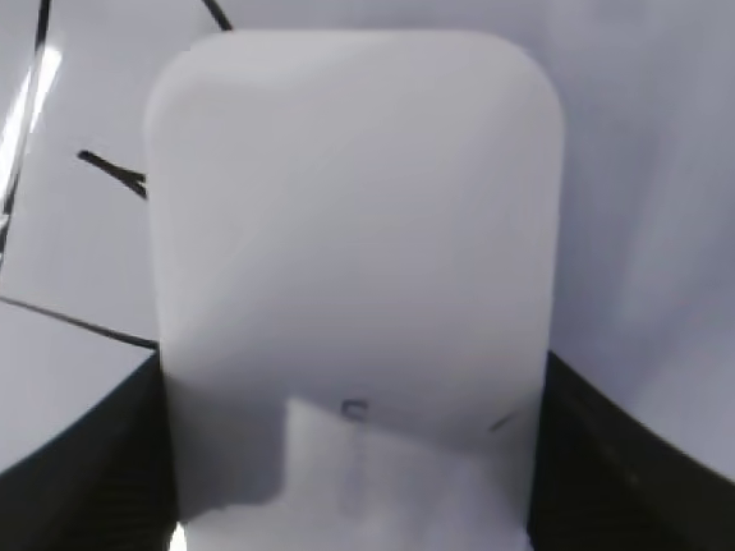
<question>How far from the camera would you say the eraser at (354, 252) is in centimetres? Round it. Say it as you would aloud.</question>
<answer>Ten centimetres.</answer>
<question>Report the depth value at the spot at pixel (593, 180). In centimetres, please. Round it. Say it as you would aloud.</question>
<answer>Fourteen centimetres.</answer>
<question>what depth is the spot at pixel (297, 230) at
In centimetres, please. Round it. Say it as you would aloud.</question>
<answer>Ten centimetres.</answer>
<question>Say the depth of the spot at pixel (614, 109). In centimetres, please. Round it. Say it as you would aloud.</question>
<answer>Fourteen centimetres.</answer>
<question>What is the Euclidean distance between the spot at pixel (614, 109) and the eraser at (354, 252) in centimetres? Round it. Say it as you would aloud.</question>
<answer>Eight centimetres.</answer>
